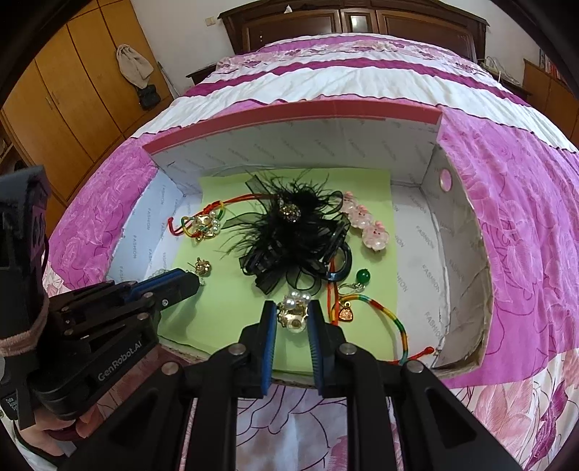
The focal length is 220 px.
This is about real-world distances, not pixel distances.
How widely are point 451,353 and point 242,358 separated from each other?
0.11 metres

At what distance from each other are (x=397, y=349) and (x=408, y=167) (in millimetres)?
141

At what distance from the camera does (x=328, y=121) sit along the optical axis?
0.452 ft

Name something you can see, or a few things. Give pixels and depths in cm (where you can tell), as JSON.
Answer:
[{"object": "rainbow cord bracelet", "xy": [384, 311]}, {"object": "pearl-and-gold earring", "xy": [294, 311], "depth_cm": 12.2}, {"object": "black feather hair clip", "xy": [293, 239], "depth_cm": 13.4}]

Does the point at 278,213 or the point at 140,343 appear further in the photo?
the point at 278,213

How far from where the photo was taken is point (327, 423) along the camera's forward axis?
0.10m

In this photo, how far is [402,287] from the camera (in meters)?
0.13

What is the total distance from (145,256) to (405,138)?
0.26 m

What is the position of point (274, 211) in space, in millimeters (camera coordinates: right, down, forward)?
(-10, -27, 144)

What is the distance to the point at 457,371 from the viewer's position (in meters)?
0.07

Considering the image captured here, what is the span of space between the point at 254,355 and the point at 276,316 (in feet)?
0.12

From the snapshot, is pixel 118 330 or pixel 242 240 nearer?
pixel 118 330

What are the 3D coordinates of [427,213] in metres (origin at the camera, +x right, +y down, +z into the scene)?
(0.115, -0.032, 0.158)

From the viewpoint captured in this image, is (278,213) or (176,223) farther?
(176,223)

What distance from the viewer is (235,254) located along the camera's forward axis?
0.593 ft

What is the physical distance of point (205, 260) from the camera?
0.607ft

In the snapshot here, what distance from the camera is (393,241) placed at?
15.3cm

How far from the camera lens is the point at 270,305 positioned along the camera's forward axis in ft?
0.38
